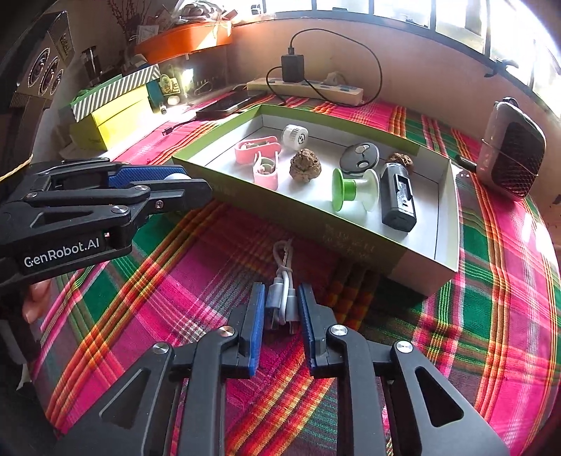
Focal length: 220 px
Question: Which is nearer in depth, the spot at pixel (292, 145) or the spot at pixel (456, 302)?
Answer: The spot at pixel (456, 302) is closer.

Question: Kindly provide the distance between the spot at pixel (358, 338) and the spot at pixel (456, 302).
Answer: 106 millimeters

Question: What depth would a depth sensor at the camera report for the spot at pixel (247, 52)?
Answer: The spot at pixel (247, 52) sits about 437 millimeters away.

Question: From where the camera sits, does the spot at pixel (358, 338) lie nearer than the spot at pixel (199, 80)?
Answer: Yes

